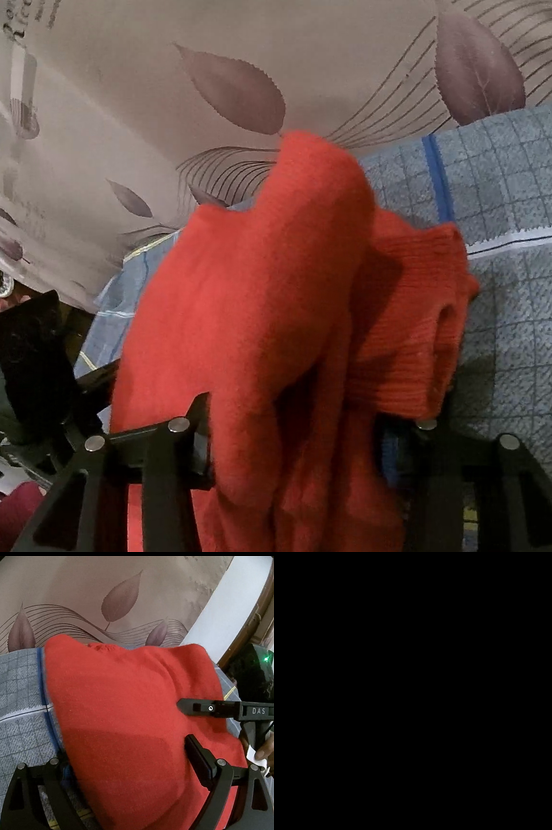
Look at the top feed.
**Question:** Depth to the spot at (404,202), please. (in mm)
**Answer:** 147 millimetres

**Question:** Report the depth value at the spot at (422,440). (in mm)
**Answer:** 65 millimetres

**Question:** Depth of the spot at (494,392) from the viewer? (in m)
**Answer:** 0.075 metres

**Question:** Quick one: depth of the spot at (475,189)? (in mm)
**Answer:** 117 millimetres

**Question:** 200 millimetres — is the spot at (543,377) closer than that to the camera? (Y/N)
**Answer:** Y

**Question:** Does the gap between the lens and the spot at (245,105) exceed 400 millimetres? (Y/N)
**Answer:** N

